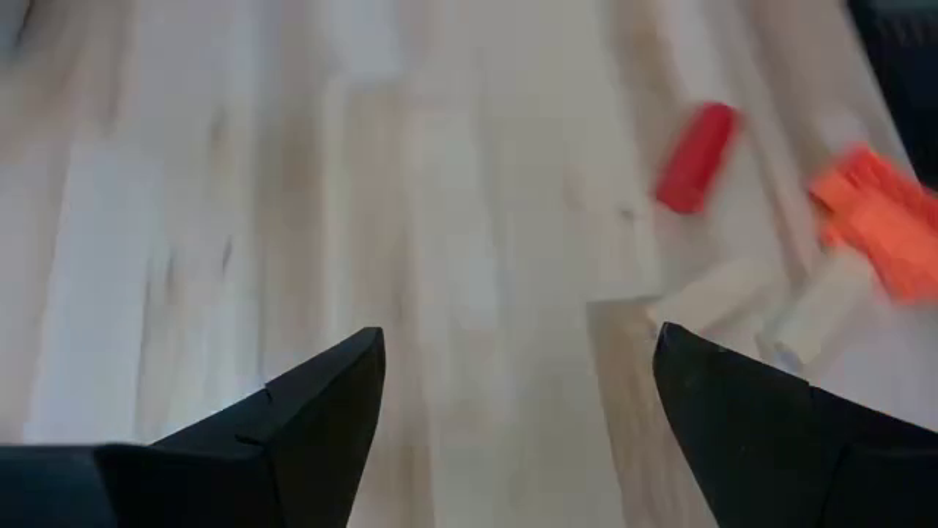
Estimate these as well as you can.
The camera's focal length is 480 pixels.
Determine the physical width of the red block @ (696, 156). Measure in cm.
It's about 2.6 cm across.
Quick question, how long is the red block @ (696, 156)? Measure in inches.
2.6 in or so.
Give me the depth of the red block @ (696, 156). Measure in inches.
10.1 in or so.
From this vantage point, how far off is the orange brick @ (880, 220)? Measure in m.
0.256 m from the camera.
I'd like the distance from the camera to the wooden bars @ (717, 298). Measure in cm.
26.2 cm from the camera.
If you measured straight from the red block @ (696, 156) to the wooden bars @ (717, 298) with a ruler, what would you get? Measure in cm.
Somewhere around 7.9 cm.
